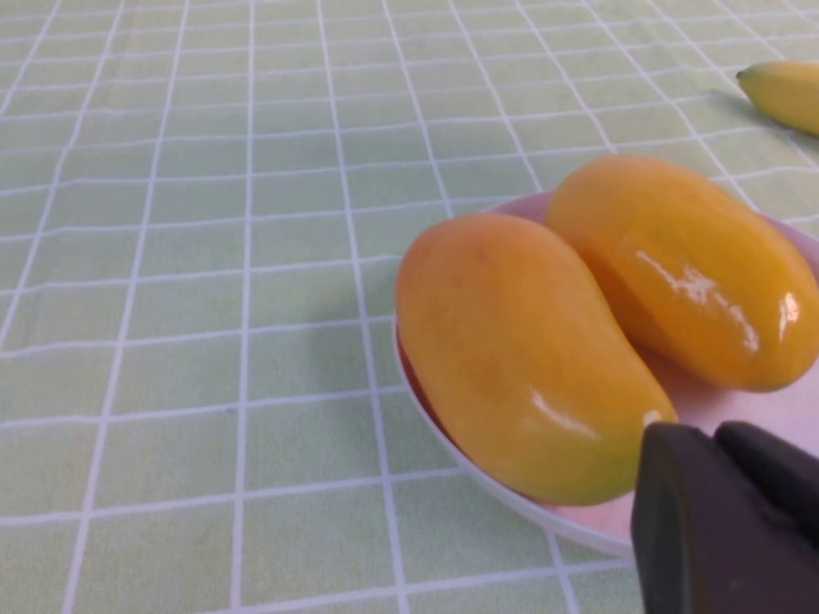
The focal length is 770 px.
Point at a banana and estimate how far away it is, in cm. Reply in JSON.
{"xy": [787, 94], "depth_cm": 41.1}
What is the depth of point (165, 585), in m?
0.230
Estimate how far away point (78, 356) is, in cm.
30.2
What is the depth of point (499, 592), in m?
0.226
